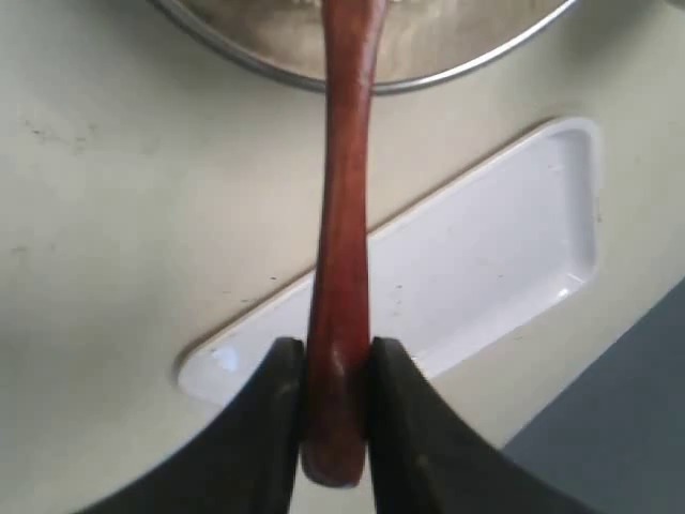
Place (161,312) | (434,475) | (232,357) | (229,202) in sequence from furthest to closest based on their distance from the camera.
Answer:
1. (232,357)
2. (161,312)
3. (229,202)
4. (434,475)

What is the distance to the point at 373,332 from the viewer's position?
34.2 centimetres

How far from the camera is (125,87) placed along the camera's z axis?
17.0cm

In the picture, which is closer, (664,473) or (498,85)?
(498,85)

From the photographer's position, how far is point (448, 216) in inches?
11.24

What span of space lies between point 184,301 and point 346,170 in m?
0.179

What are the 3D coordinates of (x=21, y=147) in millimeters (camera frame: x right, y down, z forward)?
(-102, -28, 170)

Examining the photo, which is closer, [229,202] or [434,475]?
[434,475]

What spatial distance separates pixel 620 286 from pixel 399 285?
0.255 m

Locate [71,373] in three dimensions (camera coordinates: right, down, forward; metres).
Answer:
(-0.130, 0.067, 0.257)

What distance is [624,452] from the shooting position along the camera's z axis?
55.7 cm

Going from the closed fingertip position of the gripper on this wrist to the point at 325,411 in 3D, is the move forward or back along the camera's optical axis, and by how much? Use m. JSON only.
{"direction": "back", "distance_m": 0.019}

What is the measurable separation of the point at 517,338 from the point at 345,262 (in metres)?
0.396

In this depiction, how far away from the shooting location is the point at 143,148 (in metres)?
0.187

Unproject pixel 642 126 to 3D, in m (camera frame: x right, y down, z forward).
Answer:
(0.171, -0.061, 0.301)

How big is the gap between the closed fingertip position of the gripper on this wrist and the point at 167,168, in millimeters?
115

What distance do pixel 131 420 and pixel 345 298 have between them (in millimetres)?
257

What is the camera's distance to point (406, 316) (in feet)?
1.130

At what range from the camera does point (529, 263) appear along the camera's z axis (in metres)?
0.360

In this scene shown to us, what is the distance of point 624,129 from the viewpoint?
0.296 metres

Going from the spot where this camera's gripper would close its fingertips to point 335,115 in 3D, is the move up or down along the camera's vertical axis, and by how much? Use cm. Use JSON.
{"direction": "up", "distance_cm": 5.3}

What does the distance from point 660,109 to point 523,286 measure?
0.144 metres

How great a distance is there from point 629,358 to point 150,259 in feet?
1.696

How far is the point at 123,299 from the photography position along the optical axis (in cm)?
23.6

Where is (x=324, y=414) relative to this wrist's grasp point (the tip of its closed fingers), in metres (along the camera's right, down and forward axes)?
(-0.003, 0.003, -0.018)

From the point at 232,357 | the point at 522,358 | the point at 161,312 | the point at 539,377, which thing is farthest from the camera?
the point at 539,377
